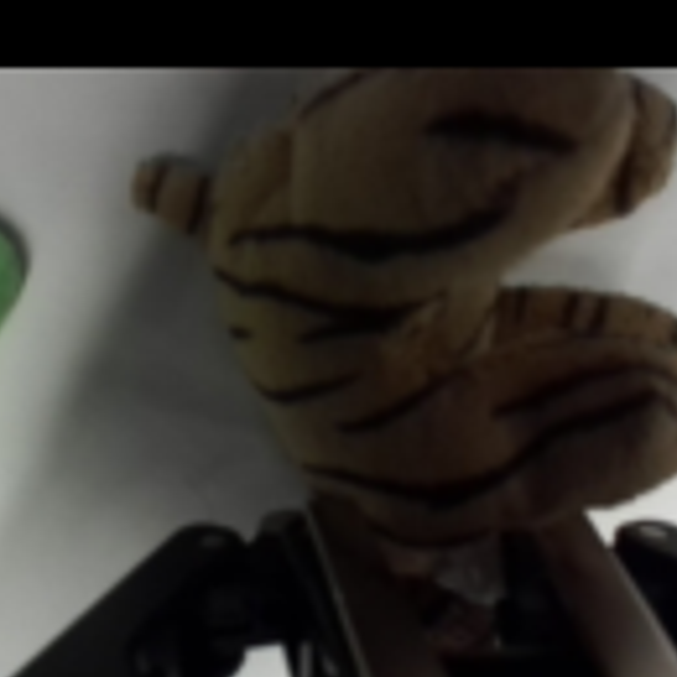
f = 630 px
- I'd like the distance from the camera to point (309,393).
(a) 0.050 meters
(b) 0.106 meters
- b
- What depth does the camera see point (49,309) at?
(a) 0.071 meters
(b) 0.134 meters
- b
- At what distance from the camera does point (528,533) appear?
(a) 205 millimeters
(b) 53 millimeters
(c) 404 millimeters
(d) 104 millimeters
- d
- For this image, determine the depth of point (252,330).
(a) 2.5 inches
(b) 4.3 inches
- b
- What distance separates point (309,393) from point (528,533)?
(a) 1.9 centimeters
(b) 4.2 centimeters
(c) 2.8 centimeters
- b
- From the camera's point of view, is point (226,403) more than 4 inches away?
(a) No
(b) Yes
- b
